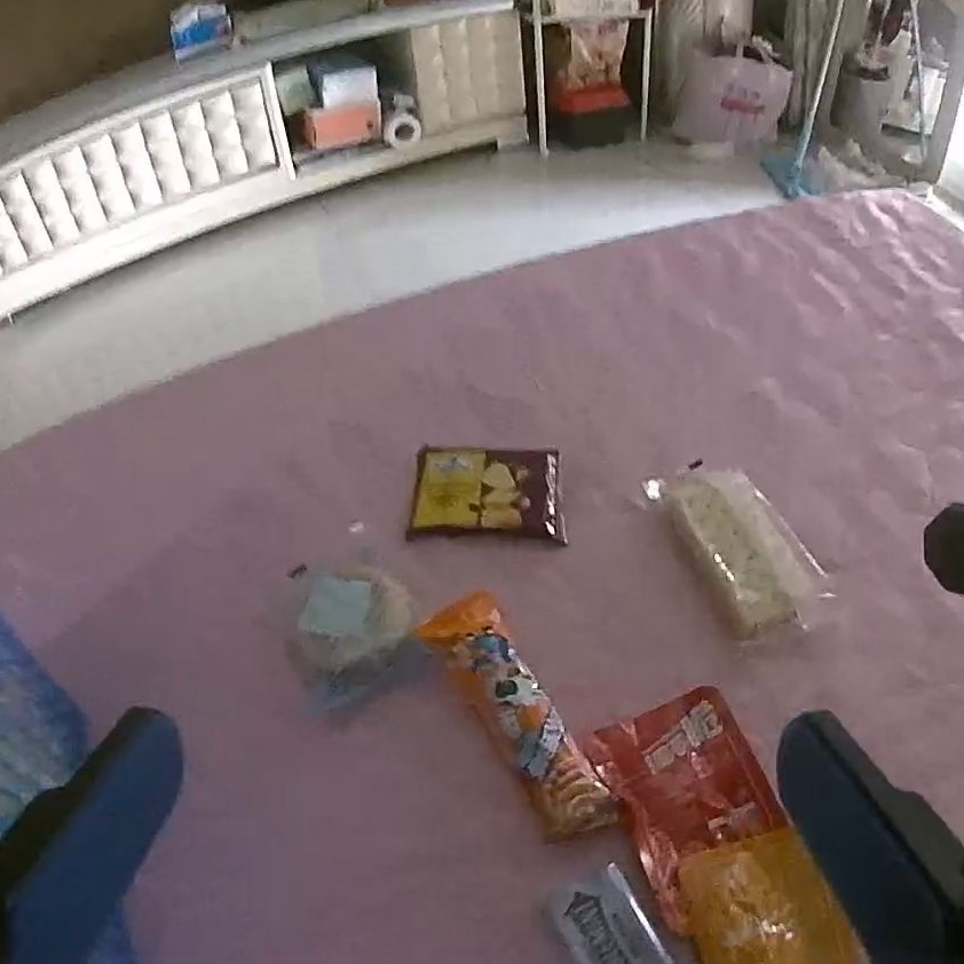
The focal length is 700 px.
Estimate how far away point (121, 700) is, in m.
0.288
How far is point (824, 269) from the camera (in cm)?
45.0
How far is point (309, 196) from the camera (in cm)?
152.0
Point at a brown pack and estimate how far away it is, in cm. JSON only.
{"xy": [486, 497], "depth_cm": 33.3}
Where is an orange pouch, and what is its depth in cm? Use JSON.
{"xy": [775, 953], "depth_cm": 19.6}
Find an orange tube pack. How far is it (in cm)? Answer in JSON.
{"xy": [520, 718], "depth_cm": 24.6}
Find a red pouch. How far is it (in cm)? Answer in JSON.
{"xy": [689, 787], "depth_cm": 24.3}
